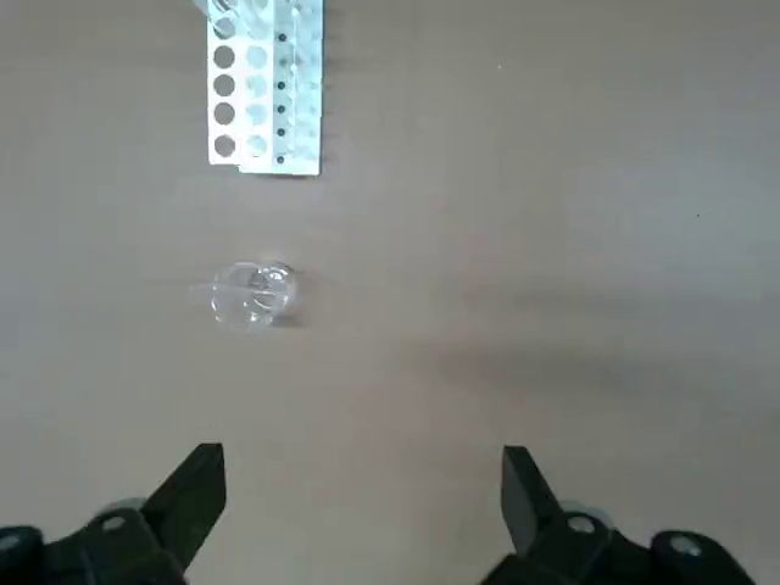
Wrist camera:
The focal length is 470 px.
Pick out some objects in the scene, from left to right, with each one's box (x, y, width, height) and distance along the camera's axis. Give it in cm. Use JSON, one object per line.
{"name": "clear glass bulb", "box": [189, 262, 108, 71], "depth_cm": 61.7}
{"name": "perforated metal bracket", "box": [207, 0, 116, 176], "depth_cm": 48.5}

